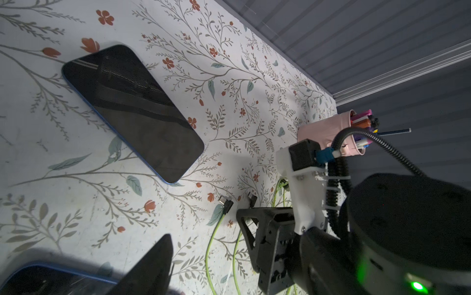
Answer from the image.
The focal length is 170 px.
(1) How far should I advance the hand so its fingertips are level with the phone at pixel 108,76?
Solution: 12.2 cm.
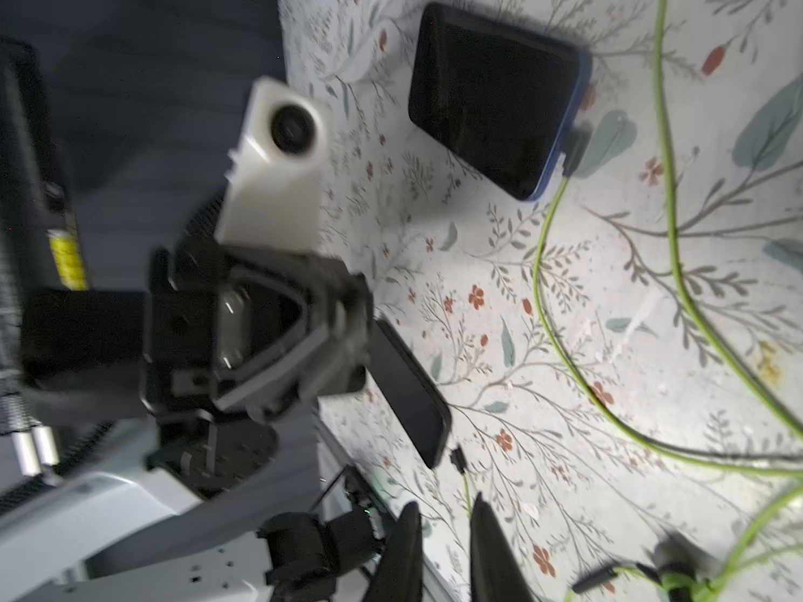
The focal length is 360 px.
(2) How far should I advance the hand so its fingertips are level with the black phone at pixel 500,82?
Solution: 17.7 cm.
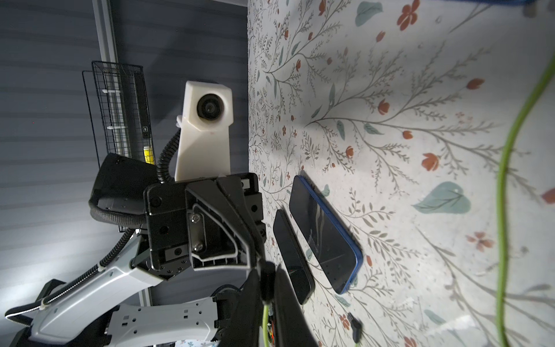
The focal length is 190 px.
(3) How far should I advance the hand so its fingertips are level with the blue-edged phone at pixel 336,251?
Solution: 9.8 cm.
